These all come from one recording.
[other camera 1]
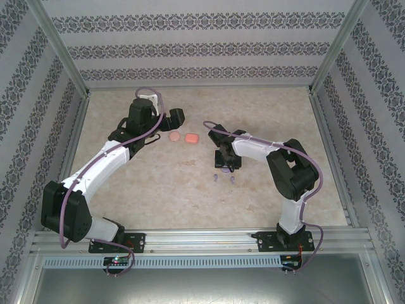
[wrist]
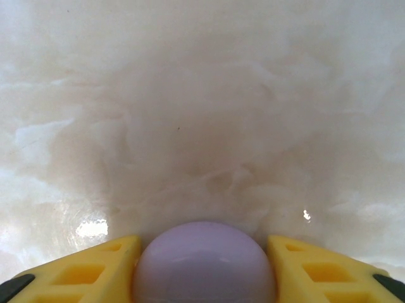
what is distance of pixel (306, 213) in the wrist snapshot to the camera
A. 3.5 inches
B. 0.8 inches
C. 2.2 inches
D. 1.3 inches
A
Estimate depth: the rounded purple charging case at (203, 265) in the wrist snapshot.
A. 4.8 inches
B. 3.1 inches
B
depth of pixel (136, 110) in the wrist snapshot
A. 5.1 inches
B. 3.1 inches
B
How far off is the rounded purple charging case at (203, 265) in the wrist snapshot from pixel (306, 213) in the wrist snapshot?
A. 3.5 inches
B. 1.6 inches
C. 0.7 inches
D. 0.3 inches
B
